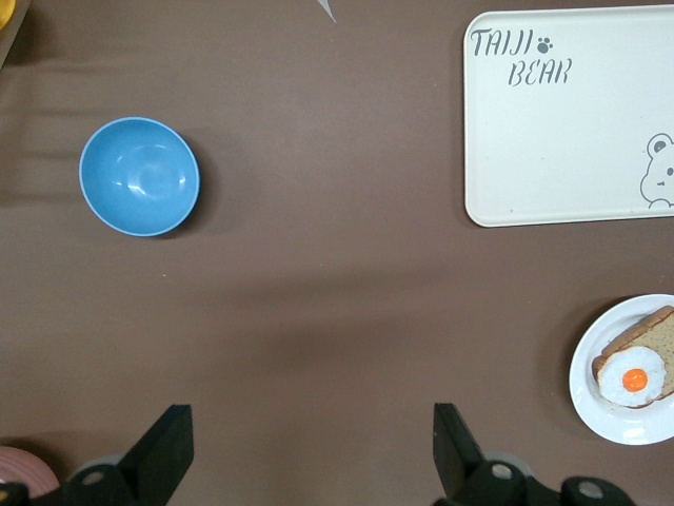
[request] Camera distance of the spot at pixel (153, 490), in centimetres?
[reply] About 11.9 cm.
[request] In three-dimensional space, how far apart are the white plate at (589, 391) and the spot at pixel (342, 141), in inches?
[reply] ~19.2 in
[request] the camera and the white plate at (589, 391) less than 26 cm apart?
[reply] No.
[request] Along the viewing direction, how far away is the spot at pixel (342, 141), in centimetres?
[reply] 51.7 cm from the camera.
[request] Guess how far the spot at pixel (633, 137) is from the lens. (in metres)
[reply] About 0.535 m from the camera.
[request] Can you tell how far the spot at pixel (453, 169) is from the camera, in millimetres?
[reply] 530 mm from the camera.
